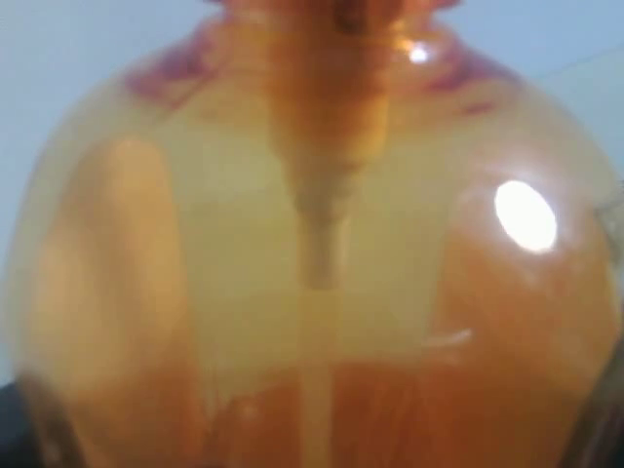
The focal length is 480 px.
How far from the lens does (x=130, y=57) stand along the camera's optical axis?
37.9cm

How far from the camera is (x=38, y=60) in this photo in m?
0.371

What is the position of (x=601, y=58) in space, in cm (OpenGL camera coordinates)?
(26.3, 13.9, -43.8)

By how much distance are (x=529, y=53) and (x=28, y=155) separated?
1.472 ft

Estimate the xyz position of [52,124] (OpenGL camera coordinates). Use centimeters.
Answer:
(-21.2, 7.2, -39.8)

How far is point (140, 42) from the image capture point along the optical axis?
0.377 meters

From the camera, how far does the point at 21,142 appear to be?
403 millimetres

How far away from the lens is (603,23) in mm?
434

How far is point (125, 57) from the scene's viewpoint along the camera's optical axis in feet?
1.240

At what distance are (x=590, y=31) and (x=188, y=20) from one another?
35.1 cm

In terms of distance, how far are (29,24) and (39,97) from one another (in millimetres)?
55

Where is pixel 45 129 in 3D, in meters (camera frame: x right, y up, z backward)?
(-0.218, 0.069, -0.400)

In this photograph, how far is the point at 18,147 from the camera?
15.93 inches

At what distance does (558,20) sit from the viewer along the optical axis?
16.90 inches

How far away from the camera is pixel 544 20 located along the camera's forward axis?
1.405 feet
